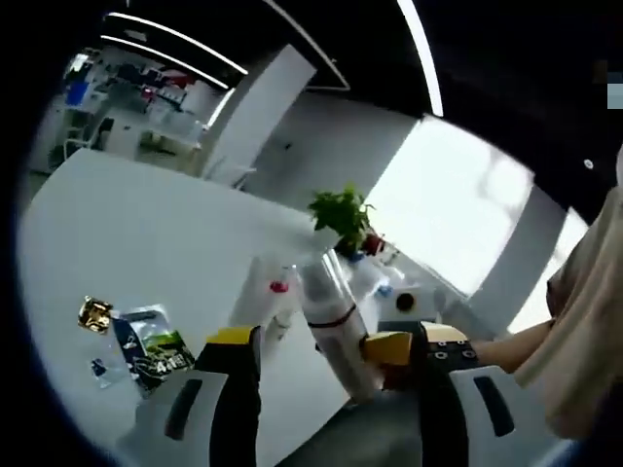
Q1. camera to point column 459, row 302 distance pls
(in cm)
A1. 135.2 centimeters.

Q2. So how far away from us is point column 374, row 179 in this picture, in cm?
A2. 258.8 centimeters.

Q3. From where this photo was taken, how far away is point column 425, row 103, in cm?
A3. 230.4 centimeters.

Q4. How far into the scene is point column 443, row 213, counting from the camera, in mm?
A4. 2172 millimeters.

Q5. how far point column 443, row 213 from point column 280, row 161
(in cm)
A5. 256.0 centimeters.

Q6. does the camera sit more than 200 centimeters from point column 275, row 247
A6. No.

